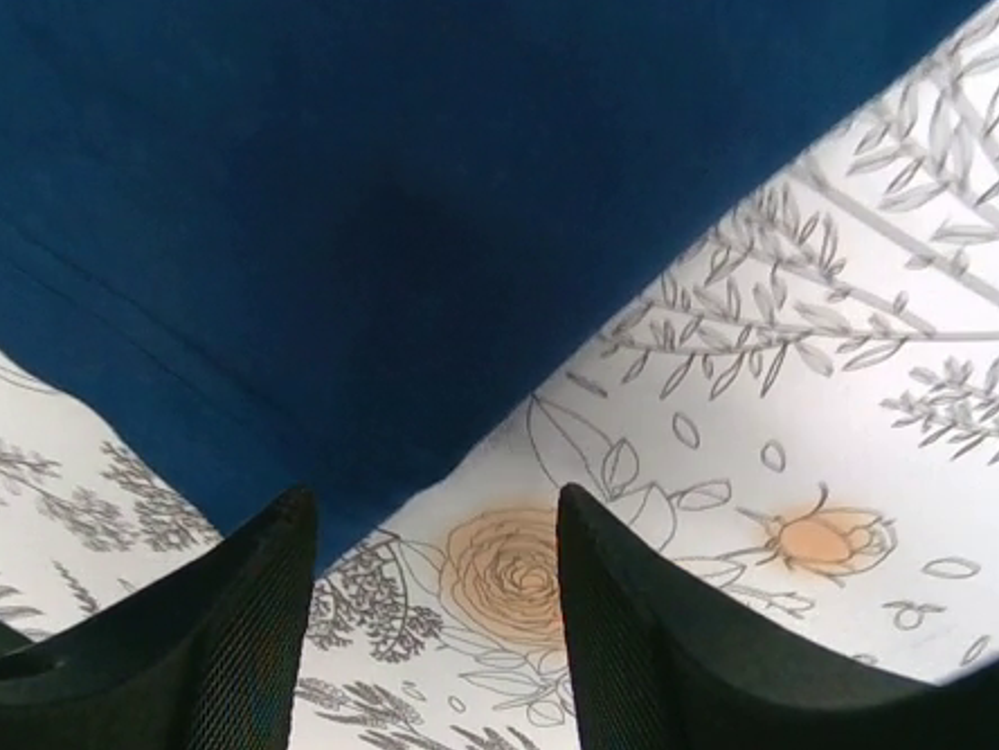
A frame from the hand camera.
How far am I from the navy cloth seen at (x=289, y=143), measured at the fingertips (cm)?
6.2 centimeters

